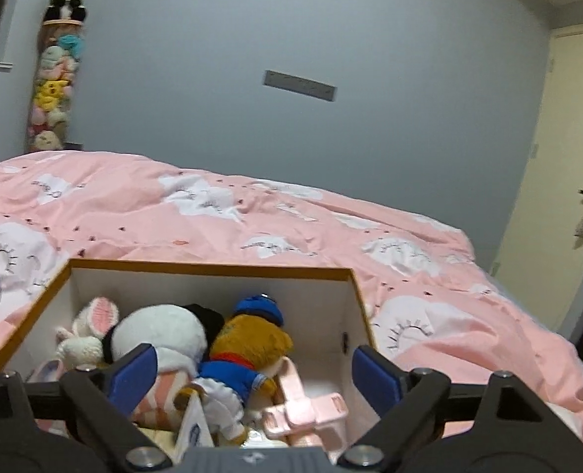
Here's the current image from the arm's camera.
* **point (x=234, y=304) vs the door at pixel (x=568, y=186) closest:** point (x=234, y=304)
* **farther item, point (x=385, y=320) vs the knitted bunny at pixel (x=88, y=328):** point (x=385, y=320)
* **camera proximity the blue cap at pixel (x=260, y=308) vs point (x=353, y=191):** blue cap at pixel (x=260, y=308)
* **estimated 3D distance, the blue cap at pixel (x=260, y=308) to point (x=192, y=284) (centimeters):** 7.6
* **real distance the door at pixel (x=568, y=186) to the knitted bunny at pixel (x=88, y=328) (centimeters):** 244.4
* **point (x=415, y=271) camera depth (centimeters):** 83.5
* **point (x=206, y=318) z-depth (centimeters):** 32.7
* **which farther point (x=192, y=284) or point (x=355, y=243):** point (x=355, y=243)
